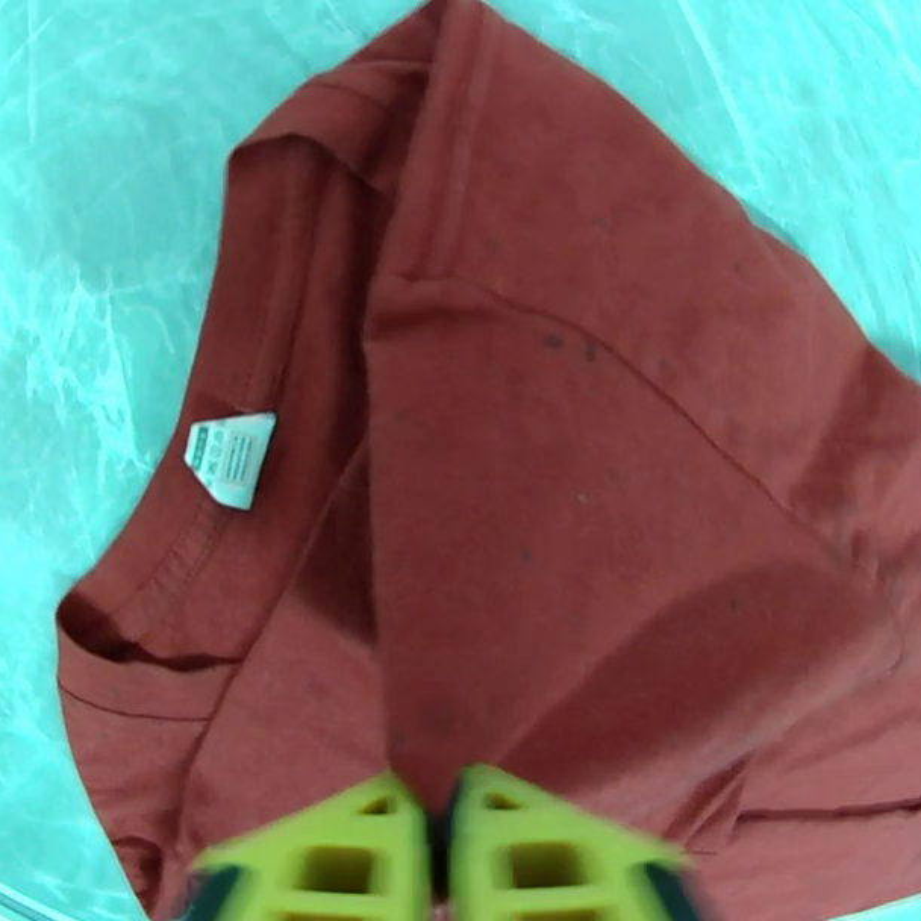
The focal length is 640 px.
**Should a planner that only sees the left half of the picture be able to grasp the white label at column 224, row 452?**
Yes.

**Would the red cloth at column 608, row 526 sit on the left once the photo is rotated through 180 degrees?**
Yes.

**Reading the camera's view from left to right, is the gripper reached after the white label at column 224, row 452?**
Yes.

